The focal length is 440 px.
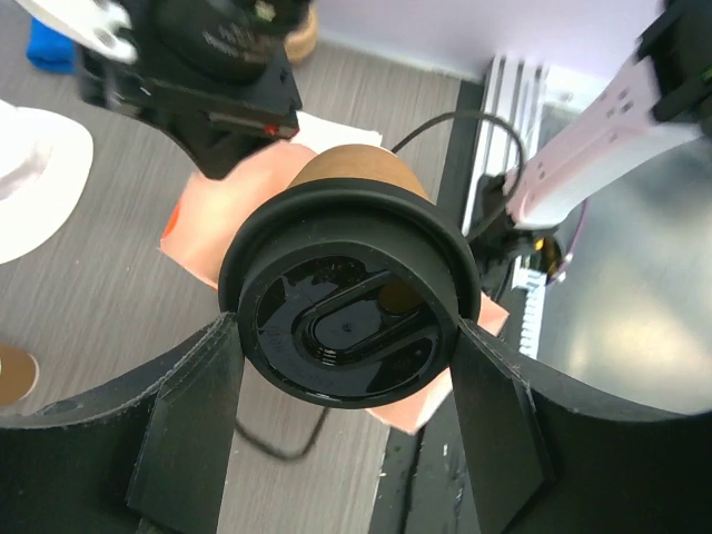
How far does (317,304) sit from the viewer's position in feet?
0.447

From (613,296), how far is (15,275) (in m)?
0.794

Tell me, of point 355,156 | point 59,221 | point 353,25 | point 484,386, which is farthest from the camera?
point 353,25

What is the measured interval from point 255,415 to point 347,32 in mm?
574

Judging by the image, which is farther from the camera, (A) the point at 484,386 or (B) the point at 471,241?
(B) the point at 471,241

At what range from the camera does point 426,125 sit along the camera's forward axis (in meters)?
0.650

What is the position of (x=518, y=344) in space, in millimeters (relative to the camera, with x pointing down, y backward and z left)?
(99, -578, -215)

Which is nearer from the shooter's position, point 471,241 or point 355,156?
point 355,156

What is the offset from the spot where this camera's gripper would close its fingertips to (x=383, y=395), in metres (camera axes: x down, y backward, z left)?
(0.026, -0.004, -0.012)

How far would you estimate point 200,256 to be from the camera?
30.1 centimetres

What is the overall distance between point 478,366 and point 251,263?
74 mm

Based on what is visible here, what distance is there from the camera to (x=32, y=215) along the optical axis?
0.543 m

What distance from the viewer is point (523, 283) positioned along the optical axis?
0.602m

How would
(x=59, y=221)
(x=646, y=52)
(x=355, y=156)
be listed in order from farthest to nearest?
1. (x=59, y=221)
2. (x=646, y=52)
3. (x=355, y=156)

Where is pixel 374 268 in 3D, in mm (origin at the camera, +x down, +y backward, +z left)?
(0, -129, -5)

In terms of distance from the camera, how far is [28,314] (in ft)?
1.742

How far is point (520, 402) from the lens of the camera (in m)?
0.080

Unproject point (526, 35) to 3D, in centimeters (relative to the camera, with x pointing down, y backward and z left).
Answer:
(-35.2, -64.9, -25.5)

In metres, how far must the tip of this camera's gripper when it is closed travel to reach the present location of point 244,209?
0.187

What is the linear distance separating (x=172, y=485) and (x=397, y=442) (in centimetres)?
50.0

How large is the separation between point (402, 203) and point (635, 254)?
64.0 cm

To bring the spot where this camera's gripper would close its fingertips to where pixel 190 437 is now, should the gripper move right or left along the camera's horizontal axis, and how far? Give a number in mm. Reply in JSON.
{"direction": "left", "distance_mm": 31}

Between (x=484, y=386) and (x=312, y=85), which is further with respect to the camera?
(x=312, y=85)

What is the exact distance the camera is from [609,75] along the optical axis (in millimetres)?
679

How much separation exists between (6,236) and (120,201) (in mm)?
137

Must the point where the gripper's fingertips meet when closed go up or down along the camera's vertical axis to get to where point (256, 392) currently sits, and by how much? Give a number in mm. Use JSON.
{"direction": "down", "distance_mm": 132}

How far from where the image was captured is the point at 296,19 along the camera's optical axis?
0.176 m
